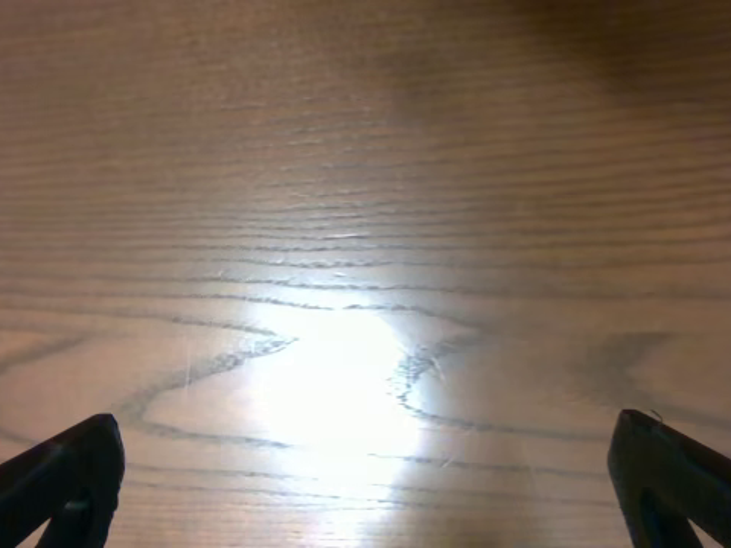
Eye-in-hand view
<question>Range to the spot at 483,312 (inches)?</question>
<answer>8.6 inches.</answer>
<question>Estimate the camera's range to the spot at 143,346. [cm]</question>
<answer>24.5 centimeters.</answer>
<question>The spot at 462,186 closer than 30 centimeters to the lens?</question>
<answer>Yes.</answer>
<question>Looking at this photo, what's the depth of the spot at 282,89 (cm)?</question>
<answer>20.0 centimeters.</answer>
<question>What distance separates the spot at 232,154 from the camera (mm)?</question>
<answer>210 millimeters.</answer>
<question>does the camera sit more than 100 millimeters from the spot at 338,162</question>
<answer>Yes.</answer>
